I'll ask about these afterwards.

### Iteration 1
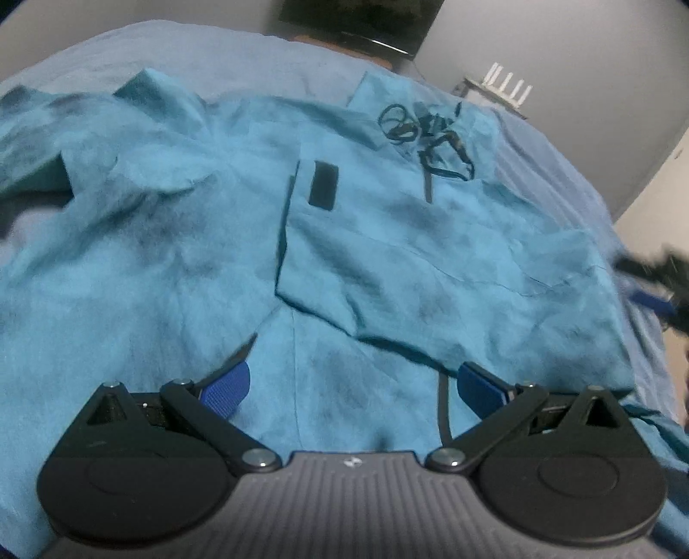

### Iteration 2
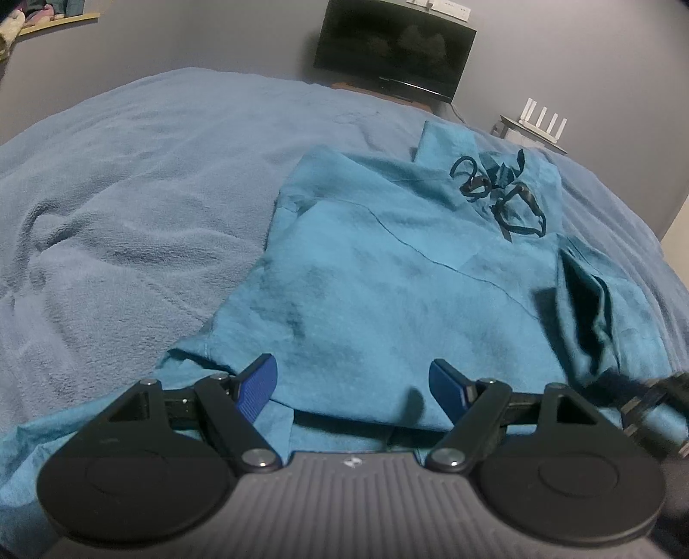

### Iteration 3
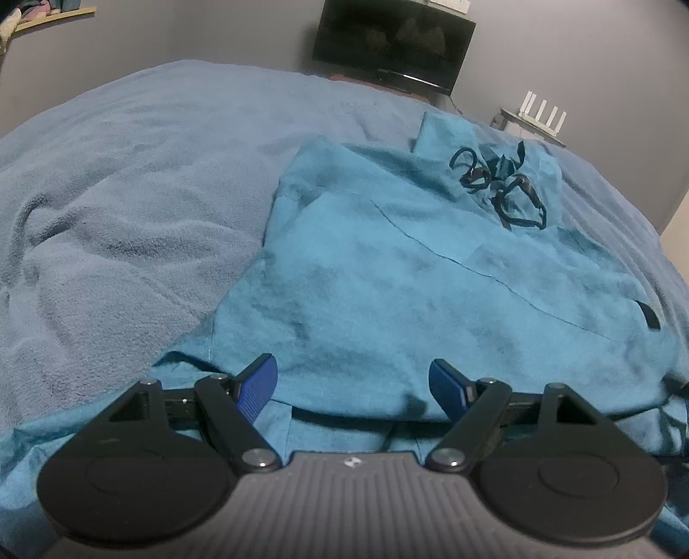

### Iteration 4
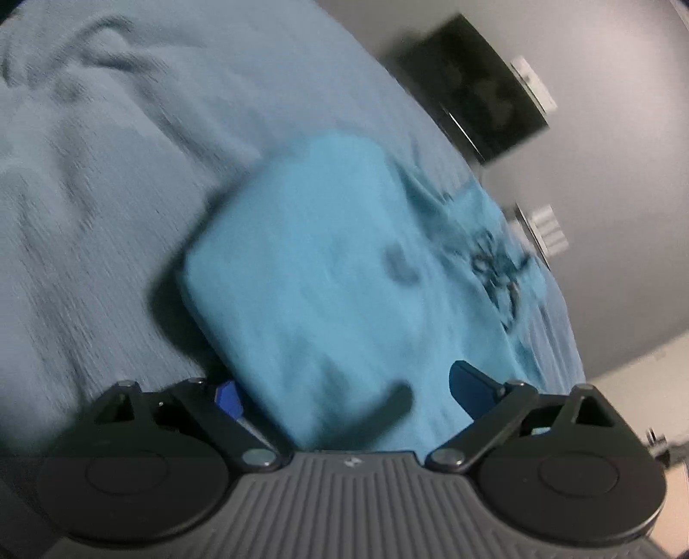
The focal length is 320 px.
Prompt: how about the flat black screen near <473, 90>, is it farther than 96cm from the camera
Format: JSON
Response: {"result": true}

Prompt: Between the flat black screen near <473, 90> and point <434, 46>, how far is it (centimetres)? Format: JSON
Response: {"result_cm": 32}

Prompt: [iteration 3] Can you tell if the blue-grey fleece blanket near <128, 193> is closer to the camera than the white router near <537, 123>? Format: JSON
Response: {"result": true}

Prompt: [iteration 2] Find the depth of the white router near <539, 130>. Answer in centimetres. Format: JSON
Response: {"result_cm": 151}

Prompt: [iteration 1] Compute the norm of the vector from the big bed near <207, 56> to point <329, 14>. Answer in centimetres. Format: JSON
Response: {"result_cm": 122}

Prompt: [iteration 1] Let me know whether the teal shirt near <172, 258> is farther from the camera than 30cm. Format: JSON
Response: {"result": false}

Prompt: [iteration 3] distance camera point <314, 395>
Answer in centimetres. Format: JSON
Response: {"result_cm": 15}

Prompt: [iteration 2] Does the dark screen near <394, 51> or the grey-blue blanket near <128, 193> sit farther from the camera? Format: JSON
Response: {"result": "dark screen"}

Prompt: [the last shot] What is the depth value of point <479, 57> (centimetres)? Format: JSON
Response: {"result_cm": 124}

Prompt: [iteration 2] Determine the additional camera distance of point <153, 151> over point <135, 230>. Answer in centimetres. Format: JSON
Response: {"result_cm": 11}

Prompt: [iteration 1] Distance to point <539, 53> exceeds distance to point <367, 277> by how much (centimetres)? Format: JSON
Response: {"result_cm": 97}

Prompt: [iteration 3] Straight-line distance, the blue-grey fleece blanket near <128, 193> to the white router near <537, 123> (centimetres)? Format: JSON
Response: {"result_cm": 199}

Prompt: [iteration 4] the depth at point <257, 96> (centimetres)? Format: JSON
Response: {"result_cm": 23}

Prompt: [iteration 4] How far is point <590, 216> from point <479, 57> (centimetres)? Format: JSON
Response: {"result_cm": 116}

